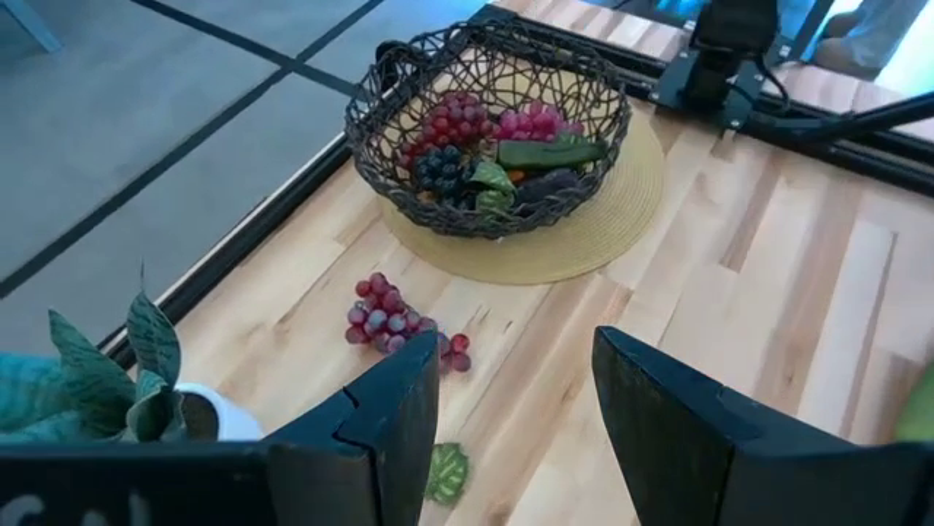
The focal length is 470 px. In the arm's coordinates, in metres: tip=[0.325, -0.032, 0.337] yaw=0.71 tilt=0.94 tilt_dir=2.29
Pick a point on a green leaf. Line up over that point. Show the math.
Green leaf: pixel (98, 385)
Where the gripper would land: (489, 520)
Gap right in the picture ≈ -0.255 m
Gap up in the picture ≈ 0.059 m
Picture right, in the arm's axes = (cos(yaw), sin(yaw)) = (cos(0.71), sin(0.71)) = (0.758, 0.652)
Picture up, in the arm's axes = (-sin(yaw), cos(yaw)) = (-0.652, 0.758)
Move = gap right × picture right + gap up × picture up = -0.255 × (0.758, 0.652) + 0.059 × (-0.652, 0.758) = (-0.232, -0.122) m
New position = tip + move = (0.325, -0.032) + (-0.232, -0.122) = (0.093, -0.154) m
Distance to move = √((-0.232)² + (-0.122)²) = 0.262 m
Lined up to begin with (within 0.02 m)? 0.262 ≥ 0.02, so no
